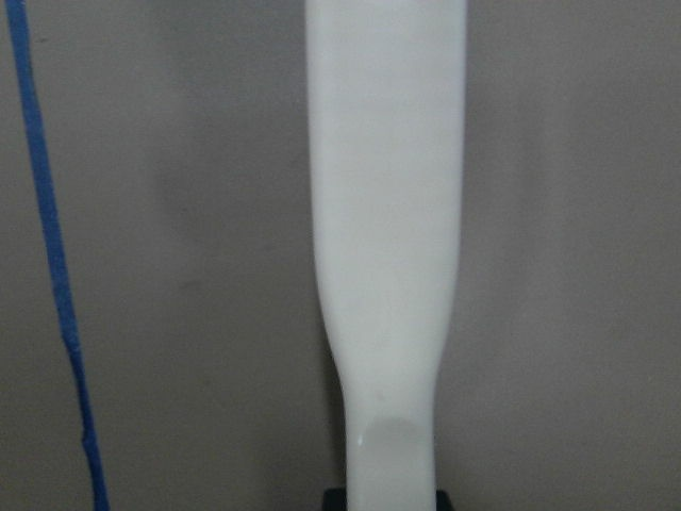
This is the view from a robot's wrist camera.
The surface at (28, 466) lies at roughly 11 inches from the camera.
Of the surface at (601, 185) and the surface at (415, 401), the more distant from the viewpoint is the surface at (601, 185).
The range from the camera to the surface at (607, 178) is 10 inches.
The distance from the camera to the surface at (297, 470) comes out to 11 inches.
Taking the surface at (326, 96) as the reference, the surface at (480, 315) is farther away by 5 inches.
